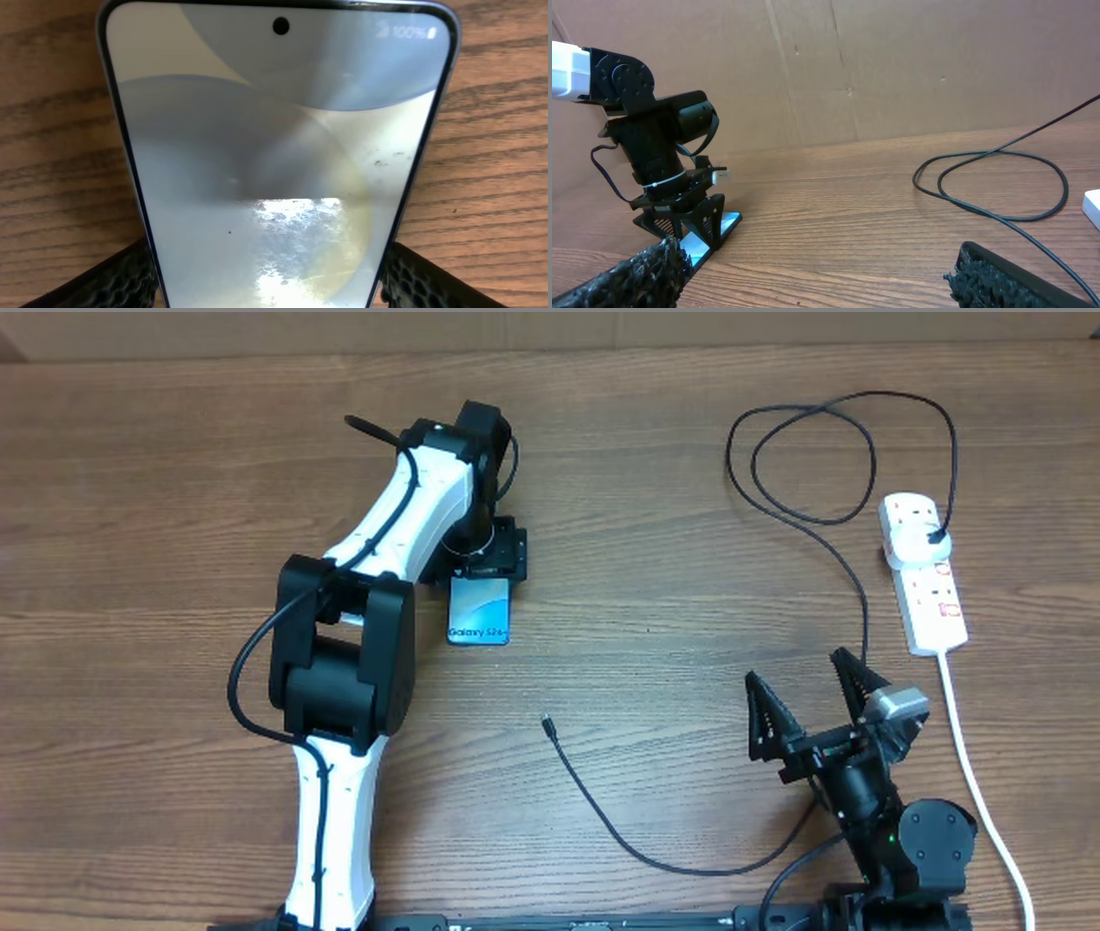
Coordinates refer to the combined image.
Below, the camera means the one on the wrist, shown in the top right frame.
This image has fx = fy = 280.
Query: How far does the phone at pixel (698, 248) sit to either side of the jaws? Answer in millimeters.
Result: 186mm to the left
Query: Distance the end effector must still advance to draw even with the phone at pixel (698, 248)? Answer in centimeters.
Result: 23.9cm
